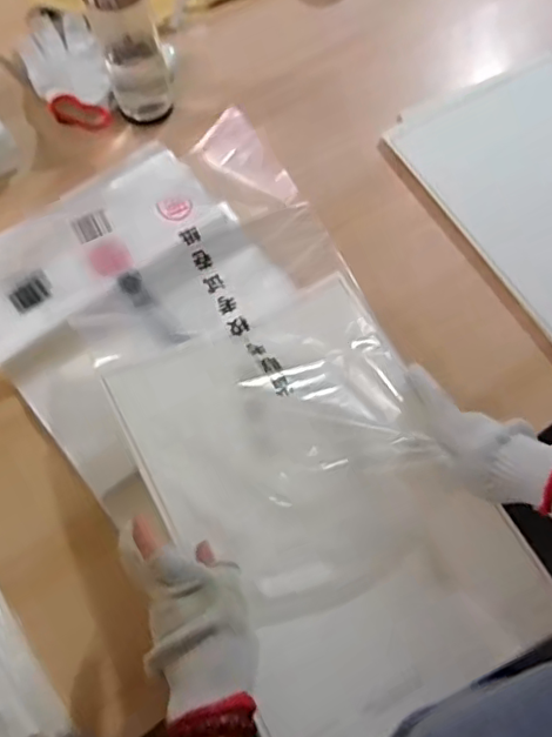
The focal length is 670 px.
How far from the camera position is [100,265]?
0.717 meters

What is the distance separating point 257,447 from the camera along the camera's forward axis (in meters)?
0.614

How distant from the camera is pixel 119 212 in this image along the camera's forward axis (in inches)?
28.24

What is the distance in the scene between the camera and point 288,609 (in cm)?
54.2

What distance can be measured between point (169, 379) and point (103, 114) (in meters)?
0.357

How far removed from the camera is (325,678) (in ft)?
1.723

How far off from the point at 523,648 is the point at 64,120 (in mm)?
726

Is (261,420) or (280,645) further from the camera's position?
(261,420)

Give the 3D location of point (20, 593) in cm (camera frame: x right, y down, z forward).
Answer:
(-23.9, 21.0, 65.0)

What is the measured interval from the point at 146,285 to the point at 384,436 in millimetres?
295

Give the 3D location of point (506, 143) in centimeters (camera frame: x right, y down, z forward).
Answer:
(31.4, -30.6, 88.3)

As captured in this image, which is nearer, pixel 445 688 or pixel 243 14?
pixel 445 688

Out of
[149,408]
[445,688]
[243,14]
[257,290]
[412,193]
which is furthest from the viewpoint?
[243,14]

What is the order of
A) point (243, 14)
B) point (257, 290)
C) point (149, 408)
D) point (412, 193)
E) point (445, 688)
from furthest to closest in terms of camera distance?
point (243, 14)
point (412, 193)
point (257, 290)
point (149, 408)
point (445, 688)

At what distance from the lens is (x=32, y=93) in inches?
32.55

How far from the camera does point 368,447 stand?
1.891ft

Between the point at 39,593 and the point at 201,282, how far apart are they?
33.6 centimetres

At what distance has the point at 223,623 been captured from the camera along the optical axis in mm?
471

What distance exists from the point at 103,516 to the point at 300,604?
0.666 ft

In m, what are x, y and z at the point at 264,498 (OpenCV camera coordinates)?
(-0.009, 0.112, 0.578)

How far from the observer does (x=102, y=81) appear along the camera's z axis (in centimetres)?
80.3

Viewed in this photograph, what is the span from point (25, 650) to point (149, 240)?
0.398 meters

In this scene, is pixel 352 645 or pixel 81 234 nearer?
pixel 352 645
